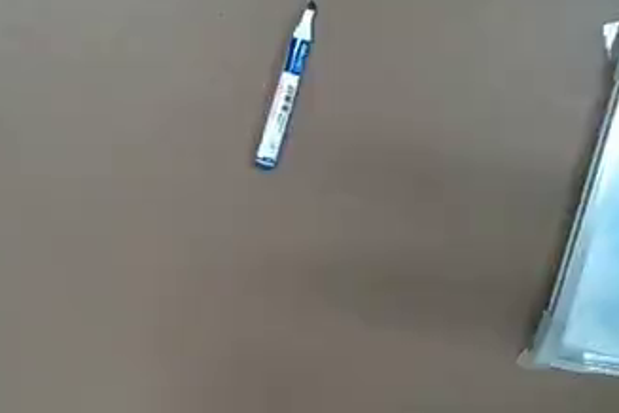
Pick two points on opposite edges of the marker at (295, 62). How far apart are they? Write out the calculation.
Actual size: about 13.7 cm
Edge pixels: (263, 169), (313, 2)
Size in the image = sqrt((313 - 263)^2 + (169 - 2)^2) = 174 px
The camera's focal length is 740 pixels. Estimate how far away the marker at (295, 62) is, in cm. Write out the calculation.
Distance = focal length * actual size / size in the image = 740 * 13.7 / 174 = 58.3 cm
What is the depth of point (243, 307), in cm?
63.3
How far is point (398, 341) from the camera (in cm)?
64.6
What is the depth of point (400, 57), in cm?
59.2
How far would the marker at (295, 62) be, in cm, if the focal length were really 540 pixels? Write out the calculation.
Distance = focal length * actual size / size in the image = 540 * 13.7 / 174 = 42.5 cm
